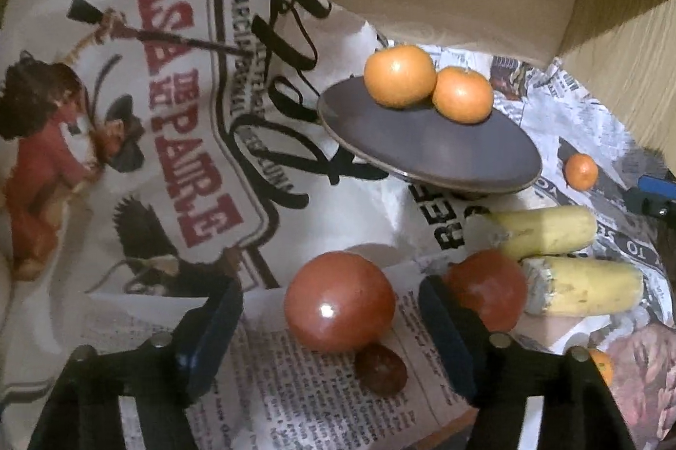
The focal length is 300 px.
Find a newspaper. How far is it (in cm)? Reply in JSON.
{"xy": [282, 413], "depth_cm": 10.2}
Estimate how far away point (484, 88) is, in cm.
23.9
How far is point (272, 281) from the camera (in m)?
0.151
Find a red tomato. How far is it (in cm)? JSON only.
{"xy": [339, 302], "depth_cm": 11.0}
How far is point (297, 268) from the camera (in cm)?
15.8
